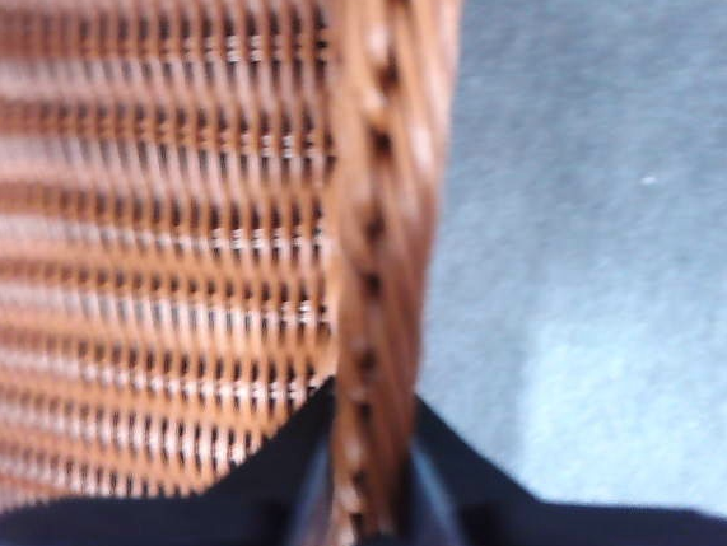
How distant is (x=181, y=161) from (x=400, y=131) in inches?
3.24

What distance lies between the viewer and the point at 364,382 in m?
0.09

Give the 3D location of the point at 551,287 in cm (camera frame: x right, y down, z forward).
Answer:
(4.9, 0.4, 14.9)

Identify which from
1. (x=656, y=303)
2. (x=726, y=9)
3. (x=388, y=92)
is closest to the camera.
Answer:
(x=388, y=92)

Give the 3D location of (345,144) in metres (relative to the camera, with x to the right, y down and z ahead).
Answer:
(-0.003, -0.019, 0.085)

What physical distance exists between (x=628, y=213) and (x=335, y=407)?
3.43 inches

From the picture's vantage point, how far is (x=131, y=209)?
0.15m

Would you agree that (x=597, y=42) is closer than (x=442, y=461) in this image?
No

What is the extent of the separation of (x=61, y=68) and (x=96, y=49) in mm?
11

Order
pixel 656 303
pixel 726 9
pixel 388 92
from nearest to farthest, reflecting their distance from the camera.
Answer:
pixel 388 92, pixel 726 9, pixel 656 303

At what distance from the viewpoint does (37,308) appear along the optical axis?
167 mm

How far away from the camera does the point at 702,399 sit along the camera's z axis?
0.493ft

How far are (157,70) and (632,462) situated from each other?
0.16 metres

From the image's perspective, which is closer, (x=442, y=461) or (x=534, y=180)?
(x=442, y=461)

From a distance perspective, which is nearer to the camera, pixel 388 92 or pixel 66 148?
pixel 388 92

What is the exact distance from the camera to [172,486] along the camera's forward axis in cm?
16.9

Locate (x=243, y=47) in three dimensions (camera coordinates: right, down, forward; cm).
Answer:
(-2.8, -5.3, 13.6)

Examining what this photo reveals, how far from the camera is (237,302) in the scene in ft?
0.50

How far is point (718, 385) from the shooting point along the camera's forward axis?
148 millimetres

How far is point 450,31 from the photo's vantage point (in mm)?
79

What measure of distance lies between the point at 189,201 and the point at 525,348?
0.10 metres

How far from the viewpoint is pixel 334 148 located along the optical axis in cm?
13.9

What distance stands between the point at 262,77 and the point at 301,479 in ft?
0.31
